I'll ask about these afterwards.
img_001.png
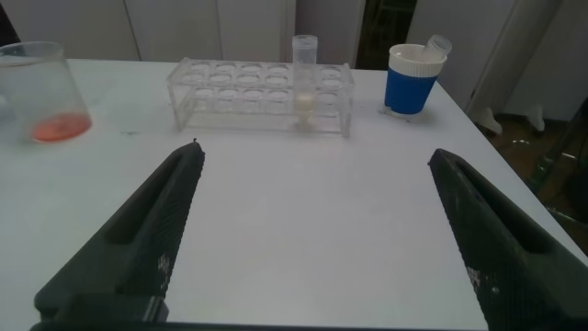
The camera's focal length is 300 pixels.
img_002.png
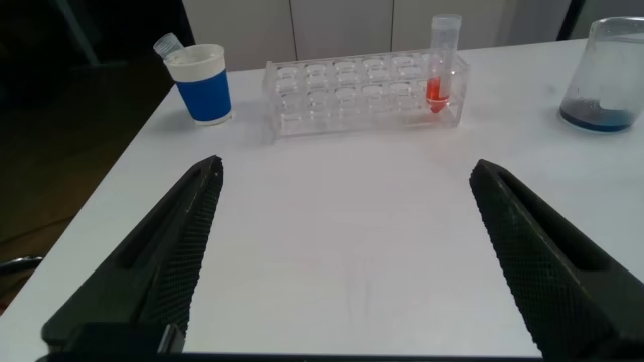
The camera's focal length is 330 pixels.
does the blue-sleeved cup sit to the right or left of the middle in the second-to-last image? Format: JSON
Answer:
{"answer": "right"}
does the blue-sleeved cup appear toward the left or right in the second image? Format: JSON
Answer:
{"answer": "left"}
